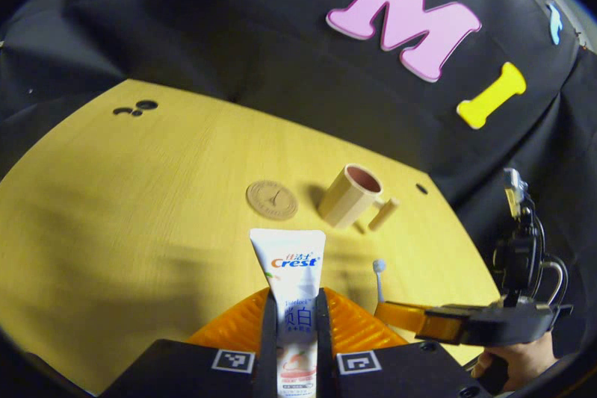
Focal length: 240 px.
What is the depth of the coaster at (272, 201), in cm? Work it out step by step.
Physical size ≈ 9.5 cm
Opposite edges: (247, 188), (296, 212)
Size in pixels = √((296 - 247)² + (212 - 188)²) = 55 px
Distance = focal length × physical size / size in pixels = 240 × 9.5 / 55 = 41.5 cm
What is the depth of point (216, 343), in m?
0.075
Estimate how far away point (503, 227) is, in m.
0.807
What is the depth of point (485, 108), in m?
0.567
